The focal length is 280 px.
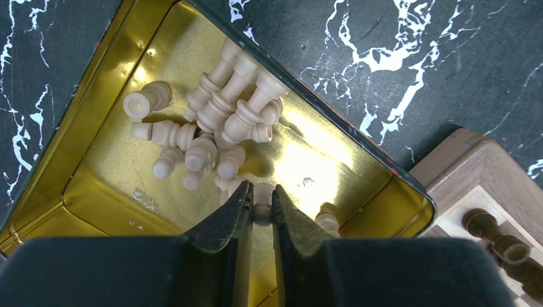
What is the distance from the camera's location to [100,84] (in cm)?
13.6

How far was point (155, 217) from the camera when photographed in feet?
0.640

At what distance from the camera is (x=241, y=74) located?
0.131 m

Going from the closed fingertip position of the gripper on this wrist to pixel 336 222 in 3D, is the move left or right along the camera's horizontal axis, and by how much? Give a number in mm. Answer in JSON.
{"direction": "right", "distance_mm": 49}

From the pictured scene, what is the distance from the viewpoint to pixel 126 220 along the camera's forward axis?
0.196 m

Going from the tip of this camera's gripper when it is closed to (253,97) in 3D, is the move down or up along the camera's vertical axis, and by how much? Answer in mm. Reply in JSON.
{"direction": "up", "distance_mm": 45}

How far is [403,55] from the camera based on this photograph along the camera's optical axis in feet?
0.520

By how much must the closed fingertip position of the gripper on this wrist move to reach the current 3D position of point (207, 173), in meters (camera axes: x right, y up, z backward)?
(-0.034, 0.007, -0.018)

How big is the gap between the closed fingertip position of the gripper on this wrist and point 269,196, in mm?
8

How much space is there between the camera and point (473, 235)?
164 mm

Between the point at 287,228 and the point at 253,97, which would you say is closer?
the point at 287,228

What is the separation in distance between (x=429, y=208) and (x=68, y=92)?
214mm

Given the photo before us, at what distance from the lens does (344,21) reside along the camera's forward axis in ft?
0.502

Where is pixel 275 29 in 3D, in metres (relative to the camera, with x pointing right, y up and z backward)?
(0.005, 0.071, -0.155)

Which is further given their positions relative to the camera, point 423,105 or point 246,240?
point 423,105

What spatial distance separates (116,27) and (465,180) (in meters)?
0.194

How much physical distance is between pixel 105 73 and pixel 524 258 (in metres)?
0.230

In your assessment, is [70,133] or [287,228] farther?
[70,133]

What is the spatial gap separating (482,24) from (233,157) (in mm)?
158

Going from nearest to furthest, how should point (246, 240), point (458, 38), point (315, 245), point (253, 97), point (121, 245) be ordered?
1. point (121, 245)
2. point (315, 245)
3. point (246, 240)
4. point (253, 97)
5. point (458, 38)

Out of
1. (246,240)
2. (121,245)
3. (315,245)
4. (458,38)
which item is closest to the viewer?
(121,245)

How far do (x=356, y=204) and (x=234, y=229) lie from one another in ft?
0.420

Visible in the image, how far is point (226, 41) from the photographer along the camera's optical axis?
0.140 m

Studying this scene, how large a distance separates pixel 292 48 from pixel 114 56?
93 millimetres

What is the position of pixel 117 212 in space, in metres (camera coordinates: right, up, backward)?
(-0.105, -0.040, -0.194)

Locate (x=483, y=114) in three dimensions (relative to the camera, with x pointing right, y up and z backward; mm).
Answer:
(135, 26, -170)

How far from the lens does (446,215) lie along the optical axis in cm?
16.7
